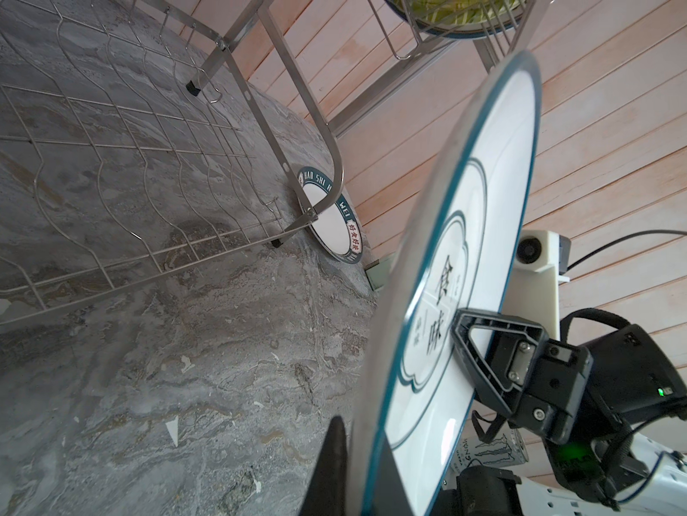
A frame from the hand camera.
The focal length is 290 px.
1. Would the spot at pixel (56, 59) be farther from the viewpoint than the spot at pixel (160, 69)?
No.
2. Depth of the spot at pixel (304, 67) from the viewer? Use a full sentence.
The spot at pixel (304, 67) appears at a camera distance of 63.8 centimetres.
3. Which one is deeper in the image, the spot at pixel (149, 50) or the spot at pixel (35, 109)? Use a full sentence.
Measured from the camera, the farther of the spot at pixel (35, 109) and the spot at pixel (149, 50) is the spot at pixel (149, 50).
